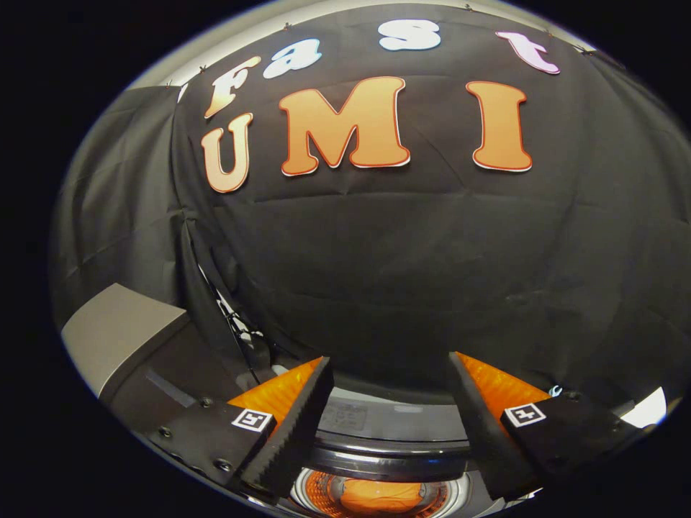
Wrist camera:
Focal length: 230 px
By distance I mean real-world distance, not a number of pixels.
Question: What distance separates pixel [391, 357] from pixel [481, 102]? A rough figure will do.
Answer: approx 104 centimeters

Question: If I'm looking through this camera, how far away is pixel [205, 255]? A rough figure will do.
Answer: Close to 96 centimeters.

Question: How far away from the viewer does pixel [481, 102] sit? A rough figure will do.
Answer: It's roughly 37 centimeters from the lens.

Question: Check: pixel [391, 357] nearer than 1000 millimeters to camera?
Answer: Yes

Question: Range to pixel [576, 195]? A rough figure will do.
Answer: Pixel [576, 195] sits about 35 centimeters away.

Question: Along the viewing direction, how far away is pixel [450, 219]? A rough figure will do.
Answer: 53 centimeters.

